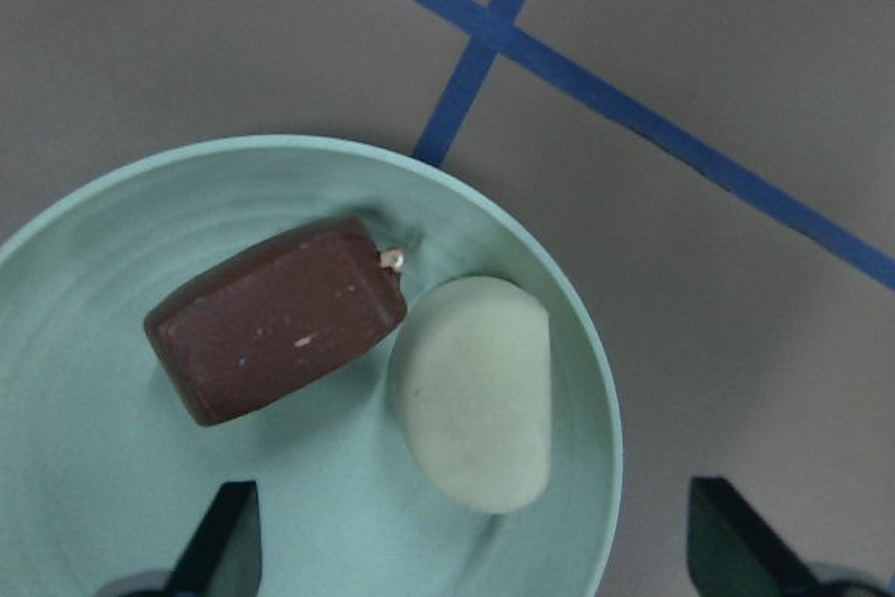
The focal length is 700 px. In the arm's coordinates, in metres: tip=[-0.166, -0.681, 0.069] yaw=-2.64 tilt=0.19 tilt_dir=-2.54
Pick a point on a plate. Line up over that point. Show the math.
Plate: at (71, 473)
Where the gripper would land: (440, 450)
Error right in the image ≈ -0.103 m
Error up in the image ≈ -0.012 m
Image right, in the arm's axes = (cos(yaw), sin(yaw)) = (cos(-2.64), sin(-2.64)) = (-0.877, -0.481)
Image up, in the arm's axes = (-sin(yaw), cos(yaw)) = (0.481, -0.877)
Move = error right * image right + error up * image up = -0.103 * (-0.877, -0.481) + (-0.012) * (0.481, -0.877) = (0.085, 0.060) m
Target = tip + move = (-0.166, -0.681) + (0.085, 0.060) = (-0.081, -0.621) m
Distance to move = sqrt(0.085^2 + 0.060^2) = 0.104 m
Lined up before moving (within 0.02 m)? 0.104 >= 0.02, so no
